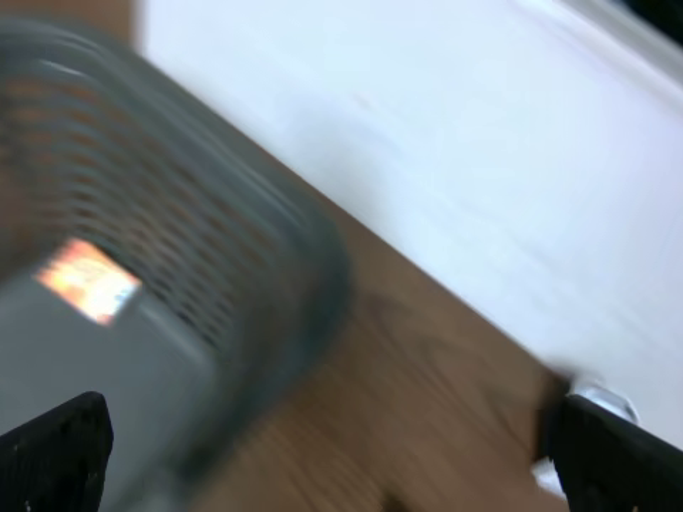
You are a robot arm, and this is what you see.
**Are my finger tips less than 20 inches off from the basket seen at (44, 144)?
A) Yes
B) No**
A)

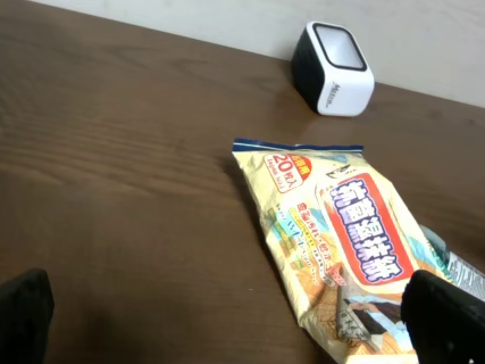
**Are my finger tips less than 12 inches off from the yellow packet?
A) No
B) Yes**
B)

